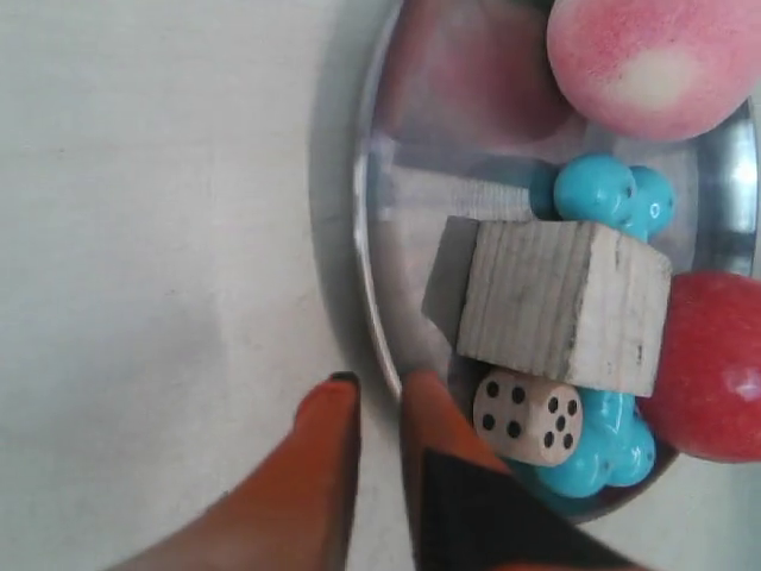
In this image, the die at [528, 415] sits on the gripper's right.
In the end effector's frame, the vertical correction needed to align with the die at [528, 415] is 0.05 metres down.
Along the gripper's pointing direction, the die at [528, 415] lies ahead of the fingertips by 0.07 metres.
